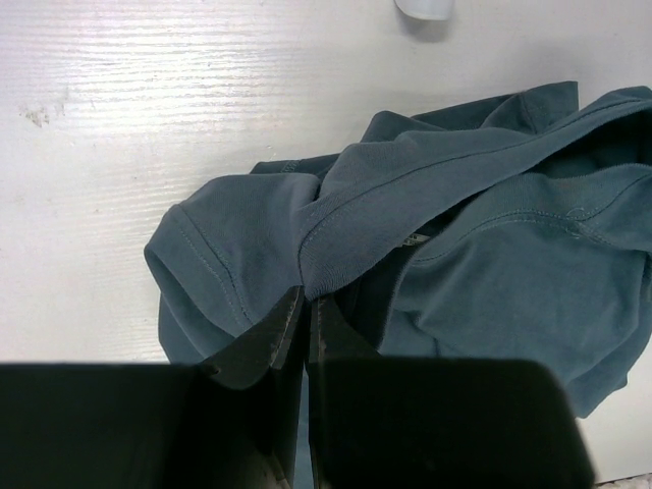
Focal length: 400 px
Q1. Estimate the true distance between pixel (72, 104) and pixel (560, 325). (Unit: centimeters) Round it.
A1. 31 centimeters

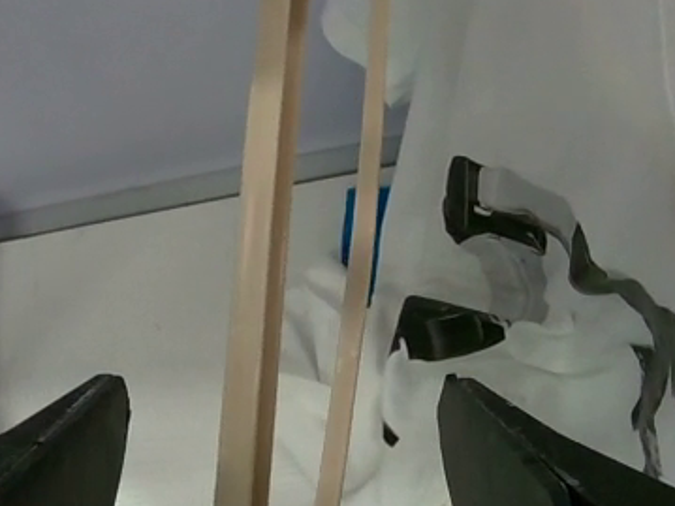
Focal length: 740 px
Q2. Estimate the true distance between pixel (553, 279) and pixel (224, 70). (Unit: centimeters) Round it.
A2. 24 centimeters

